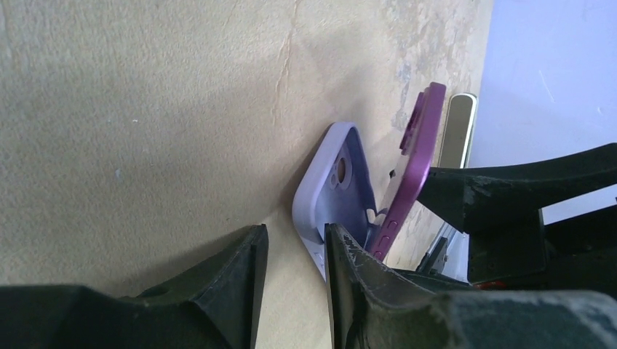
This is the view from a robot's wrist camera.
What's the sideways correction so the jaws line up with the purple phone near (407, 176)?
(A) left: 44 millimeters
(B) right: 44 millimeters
(B) right: 44 millimeters
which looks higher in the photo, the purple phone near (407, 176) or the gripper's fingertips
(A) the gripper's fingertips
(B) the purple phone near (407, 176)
(B) the purple phone near (407, 176)
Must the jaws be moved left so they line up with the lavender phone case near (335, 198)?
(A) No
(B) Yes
(A) No
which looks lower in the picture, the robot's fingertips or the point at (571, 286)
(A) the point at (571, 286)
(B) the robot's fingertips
(A) the point at (571, 286)
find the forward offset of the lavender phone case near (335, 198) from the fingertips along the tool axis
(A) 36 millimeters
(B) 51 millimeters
(A) 36 millimeters
